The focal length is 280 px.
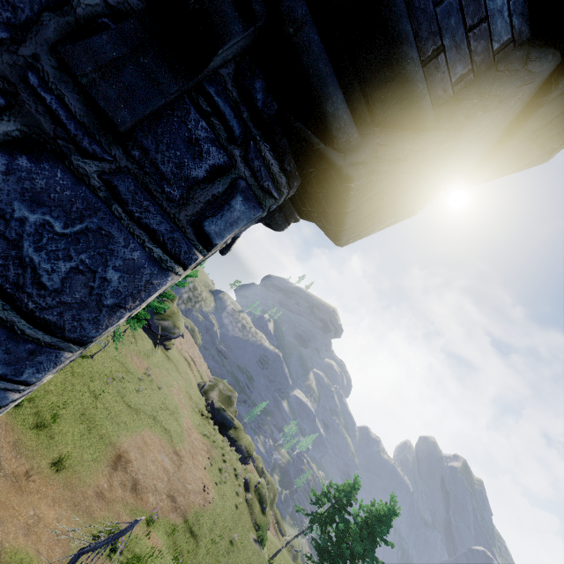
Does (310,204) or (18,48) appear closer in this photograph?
(18,48)

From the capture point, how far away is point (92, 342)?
1.97 metres

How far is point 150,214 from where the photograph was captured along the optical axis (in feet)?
5.37

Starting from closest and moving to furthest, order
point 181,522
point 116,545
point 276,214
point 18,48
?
point 18,48, point 276,214, point 116,545, point 181,522

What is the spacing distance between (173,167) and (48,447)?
2039cm

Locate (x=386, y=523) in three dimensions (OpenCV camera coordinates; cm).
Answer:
(962, 2228, 2597)

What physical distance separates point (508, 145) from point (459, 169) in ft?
1.45

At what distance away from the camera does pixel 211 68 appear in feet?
4.59

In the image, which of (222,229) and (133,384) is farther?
(133,384)

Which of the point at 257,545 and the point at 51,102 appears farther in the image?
the point at 257,545

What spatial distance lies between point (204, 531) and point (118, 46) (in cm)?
3100

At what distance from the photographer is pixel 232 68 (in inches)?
60.9

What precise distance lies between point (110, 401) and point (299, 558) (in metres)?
60.0

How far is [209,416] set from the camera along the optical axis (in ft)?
146

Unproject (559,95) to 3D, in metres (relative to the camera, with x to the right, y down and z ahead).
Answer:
(1.67, -1.12, 1.70)

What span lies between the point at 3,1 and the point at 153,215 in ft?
3.31

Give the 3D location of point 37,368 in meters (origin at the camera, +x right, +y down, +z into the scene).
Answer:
(-1.54, 0.55, 1.77)

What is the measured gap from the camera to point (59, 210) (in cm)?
148

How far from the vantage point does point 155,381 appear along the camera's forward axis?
116 ft

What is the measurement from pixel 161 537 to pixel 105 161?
25.6 meters

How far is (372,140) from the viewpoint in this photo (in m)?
1.50

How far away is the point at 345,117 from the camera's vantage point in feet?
4.66

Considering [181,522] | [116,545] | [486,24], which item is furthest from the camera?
[181,522]
